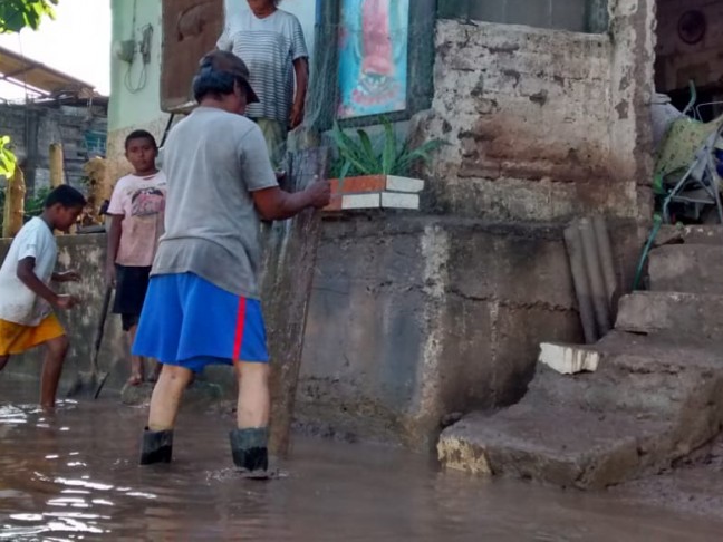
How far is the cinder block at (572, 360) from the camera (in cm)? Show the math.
Edges: (538, 356), (599, 362)
Real size ≈ 28.4 cm
Apparent size = √((599 - 538)² + (362 - 356)²) = 61 px
Focal length ≈ 1050 px
Distance = focal length × real size / apparent size = 1050 × 28.4 / 61 = 488.9 cm
